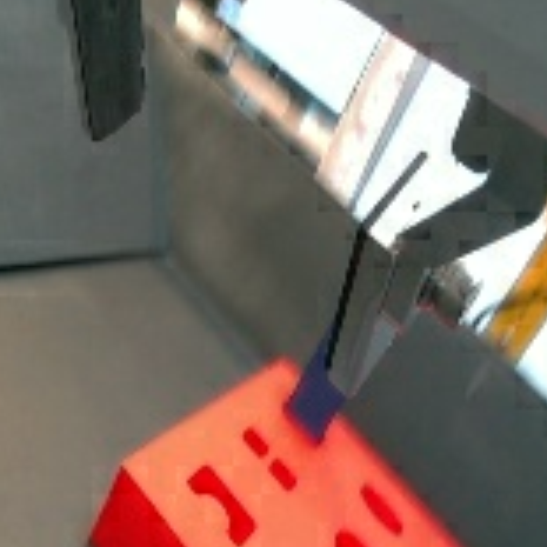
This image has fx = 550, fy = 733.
[request] Next, the distance between the surface at (x=100, y=344) and the surface at (x=312, y=340).
A) 10.6 centimetres
B) 5.0 centimetres
C) 22.6 centimetres
[reply] C
[request] Please tell me the depth of the surface at (x=312, y=340) as seen from the camera.
A) 57.4 centimetres
B) 38.4 centimetres
[reply] A
[request] What is the distance between the camera and the surface at (x=82, y=340)?
A) 152.2 centimetres
B) 99.5 centimetres
C) 42.5 centimetres
D) 65.0 centimetres
[reply] C
